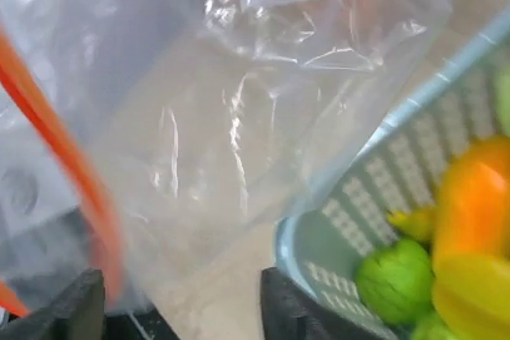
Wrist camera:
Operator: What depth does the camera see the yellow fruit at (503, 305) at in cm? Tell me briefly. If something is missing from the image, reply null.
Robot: Estimated at 30.7 centimeters.
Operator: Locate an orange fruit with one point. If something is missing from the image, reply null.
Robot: (480, 198)
